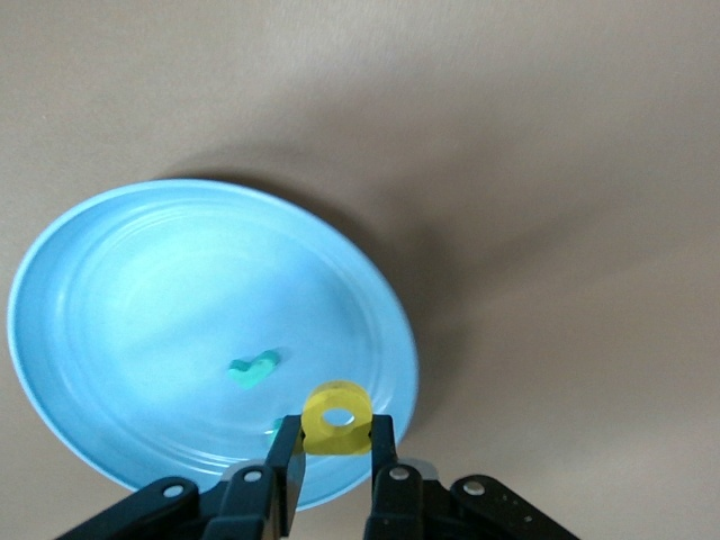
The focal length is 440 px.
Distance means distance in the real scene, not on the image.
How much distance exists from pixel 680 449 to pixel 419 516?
9.78 inches

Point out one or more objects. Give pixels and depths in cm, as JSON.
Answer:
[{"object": "blue plate", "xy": [136, 282], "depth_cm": 21.7}]

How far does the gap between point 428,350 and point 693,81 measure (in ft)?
0.552

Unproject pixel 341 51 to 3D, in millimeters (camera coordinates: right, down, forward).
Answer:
(-9, -92, 179)

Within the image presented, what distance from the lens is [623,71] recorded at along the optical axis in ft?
0.587

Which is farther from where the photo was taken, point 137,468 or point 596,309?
point 137,468

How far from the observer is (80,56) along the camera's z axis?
0.598 ft

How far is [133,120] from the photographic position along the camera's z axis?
0.192 m

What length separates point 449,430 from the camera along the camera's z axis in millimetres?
258

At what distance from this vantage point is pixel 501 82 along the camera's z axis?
0.182 m

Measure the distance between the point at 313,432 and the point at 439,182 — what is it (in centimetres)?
12.0

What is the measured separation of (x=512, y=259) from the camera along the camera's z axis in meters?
0.214

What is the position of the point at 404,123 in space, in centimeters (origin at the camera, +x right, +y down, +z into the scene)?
(1.8, -6.6, 18.9)

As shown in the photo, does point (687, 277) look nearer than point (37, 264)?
No

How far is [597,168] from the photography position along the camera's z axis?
0.640 ft

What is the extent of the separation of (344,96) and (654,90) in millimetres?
130

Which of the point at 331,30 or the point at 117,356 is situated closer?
the point at 331,30

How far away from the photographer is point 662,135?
189mm
